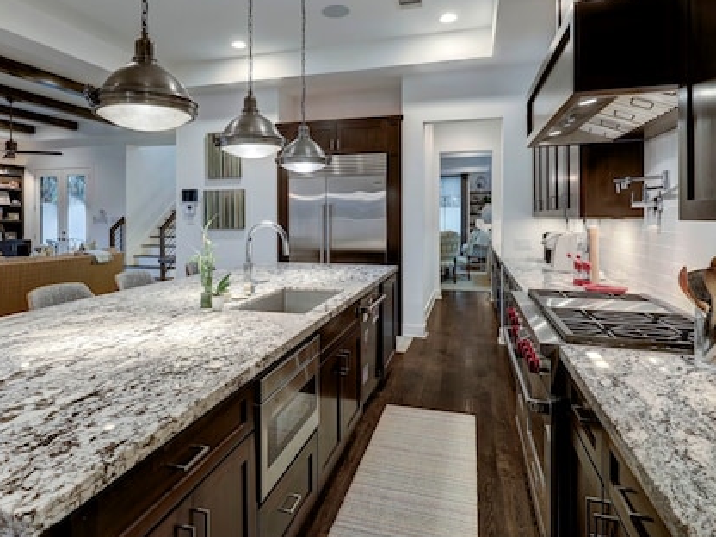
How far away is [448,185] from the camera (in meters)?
12.6

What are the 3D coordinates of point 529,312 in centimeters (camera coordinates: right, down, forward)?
(79, 20, 259)

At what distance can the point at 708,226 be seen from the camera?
7.39 feet

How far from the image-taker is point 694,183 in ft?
4.93

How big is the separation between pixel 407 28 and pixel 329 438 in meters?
3.90

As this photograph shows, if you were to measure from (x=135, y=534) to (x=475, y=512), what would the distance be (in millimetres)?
1853

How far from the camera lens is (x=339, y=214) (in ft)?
19.0

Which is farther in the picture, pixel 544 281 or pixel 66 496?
pixel 544 281

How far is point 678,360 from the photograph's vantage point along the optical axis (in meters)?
1.70

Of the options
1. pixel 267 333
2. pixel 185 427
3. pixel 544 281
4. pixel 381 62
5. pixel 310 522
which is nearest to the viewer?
pixel 185 427

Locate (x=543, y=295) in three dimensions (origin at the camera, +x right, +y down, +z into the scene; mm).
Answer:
(984, 135, 2982)

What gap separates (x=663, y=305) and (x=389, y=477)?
5.07 feet

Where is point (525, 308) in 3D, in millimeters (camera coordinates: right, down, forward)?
(808, 191, 2696)

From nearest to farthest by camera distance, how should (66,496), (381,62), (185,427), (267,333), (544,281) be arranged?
(66,496) → (185,427) → (267,333) → (544,281) → (381,62)

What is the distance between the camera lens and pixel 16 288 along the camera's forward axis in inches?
204

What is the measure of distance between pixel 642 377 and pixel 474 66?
4392 mm

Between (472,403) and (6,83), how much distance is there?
6893mm

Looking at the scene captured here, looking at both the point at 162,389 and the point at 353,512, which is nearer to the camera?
the point at 162,389

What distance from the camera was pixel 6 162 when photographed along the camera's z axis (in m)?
10.6

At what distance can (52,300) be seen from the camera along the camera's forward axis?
8.43 ft

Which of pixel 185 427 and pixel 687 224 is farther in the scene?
pixel 687 224

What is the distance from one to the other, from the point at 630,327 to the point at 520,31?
3.20 metres

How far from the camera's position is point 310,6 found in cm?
416
